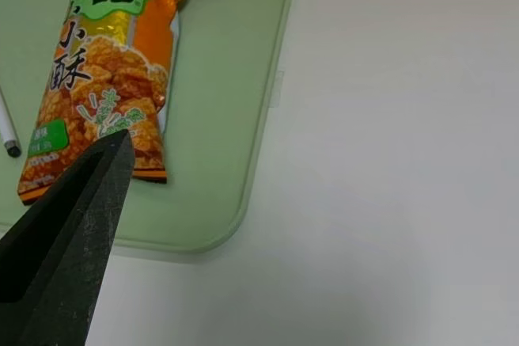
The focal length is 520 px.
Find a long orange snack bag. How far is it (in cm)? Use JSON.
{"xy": [105, 62], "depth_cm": 31.2}
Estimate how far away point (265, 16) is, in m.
0.380
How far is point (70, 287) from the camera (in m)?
0.083
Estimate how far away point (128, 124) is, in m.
0.299
